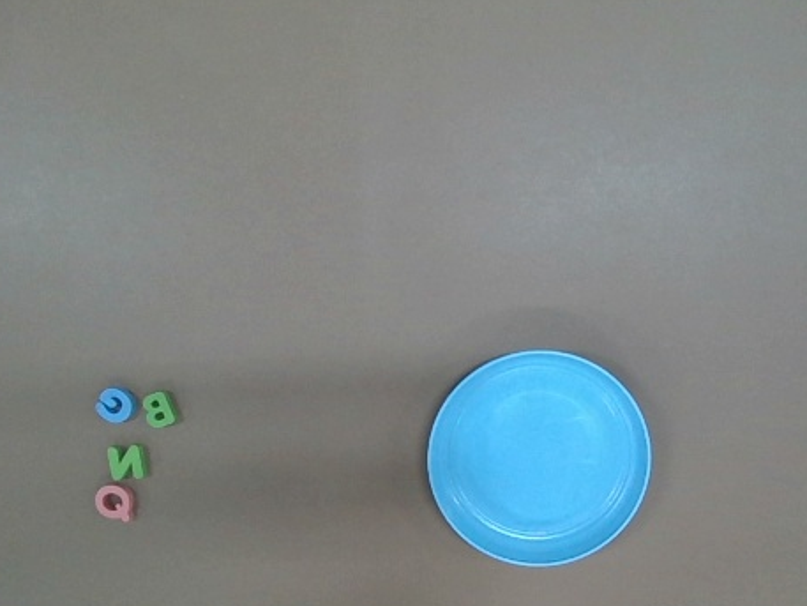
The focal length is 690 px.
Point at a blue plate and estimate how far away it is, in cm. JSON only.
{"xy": [537, 454], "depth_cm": 62.4}
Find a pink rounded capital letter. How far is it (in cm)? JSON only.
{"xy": [113, 499], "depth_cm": 63.2}
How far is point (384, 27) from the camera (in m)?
0.571
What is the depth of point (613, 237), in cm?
59.8
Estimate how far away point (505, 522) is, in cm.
63.1
